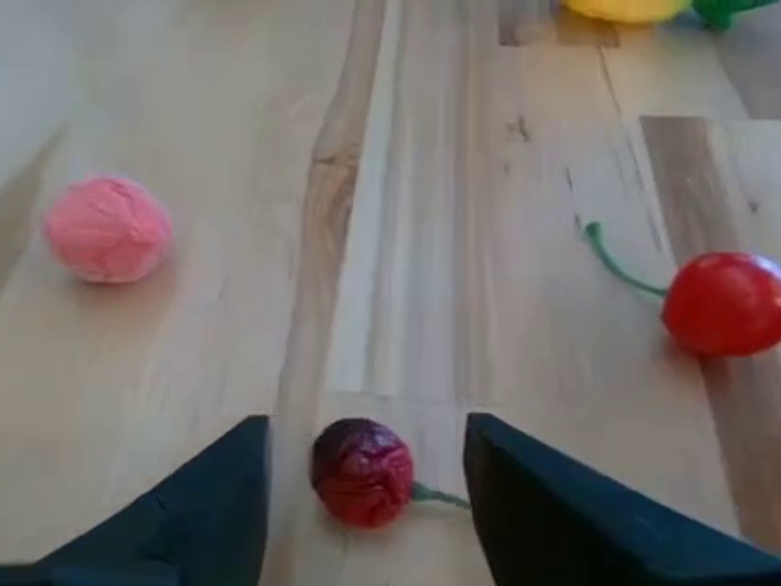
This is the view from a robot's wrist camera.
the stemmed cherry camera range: 12.8 cm
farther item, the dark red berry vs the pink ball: The pink ball
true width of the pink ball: 2.8 cm
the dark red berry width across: 2.0 cm
